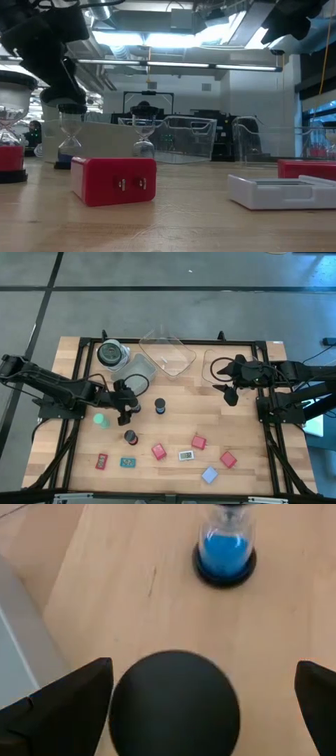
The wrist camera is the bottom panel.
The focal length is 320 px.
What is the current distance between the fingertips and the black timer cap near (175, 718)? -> 1.8 cm.
